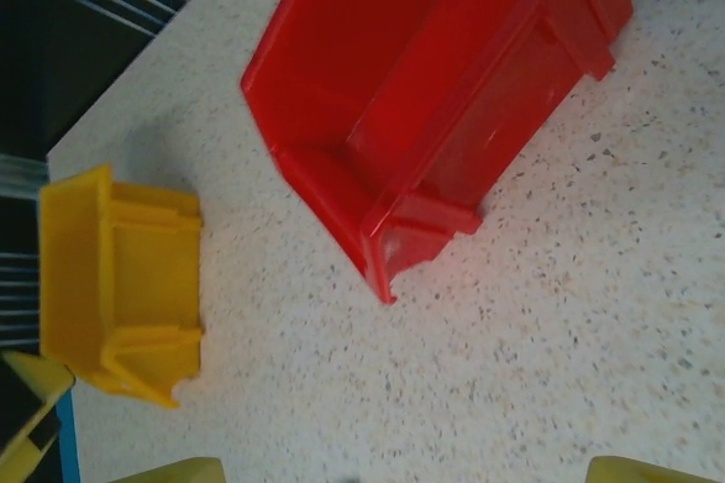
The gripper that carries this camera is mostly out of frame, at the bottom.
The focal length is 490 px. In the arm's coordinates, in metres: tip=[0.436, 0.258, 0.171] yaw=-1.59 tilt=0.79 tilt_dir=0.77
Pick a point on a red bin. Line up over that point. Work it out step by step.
Red bin: at (408, 111)
Going straight down, the gripper lands at: (601, 392)
Offset right in the image ≈ -0.097 m
Offset up in the image ≈ 0.154 m
Image right, in the arm's axes = (cos(yaw), sin(yaw)) = (cos(-1.59), sin(-1.59)) = (-0.019, -1.000)
Image up, in the arm's axes = (-sin(yaw), cos(yaw)) = (1.000, -0.019)
Move = offset right * image right + offset up * image up = -0.097 * (-0.019, -1.000) + 0.154 * (1.000, -0.019) = (0.156, 0.094) m
New position = tip + move = (0.436, 0.258) + (0.156, 0.094) = (0.592, 0.352) m
Length of the move = sqrt(0.156^2 + 0.094^2) = 0.182 m
Lined up already (within 0.02 m)? 0.182 >= 0.02, so no
